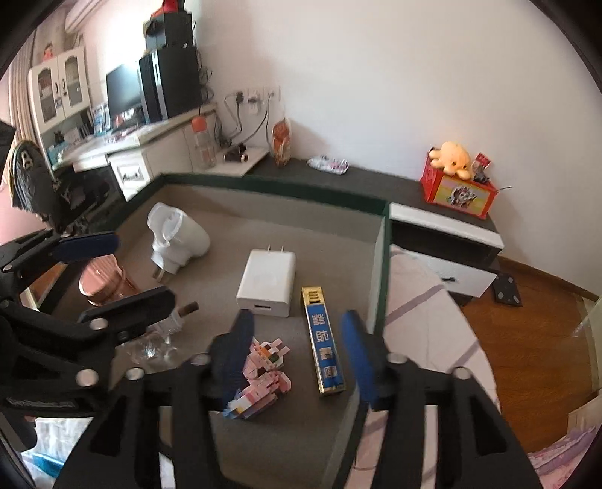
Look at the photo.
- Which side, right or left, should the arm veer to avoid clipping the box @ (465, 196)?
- left
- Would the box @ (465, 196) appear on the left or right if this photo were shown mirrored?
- left
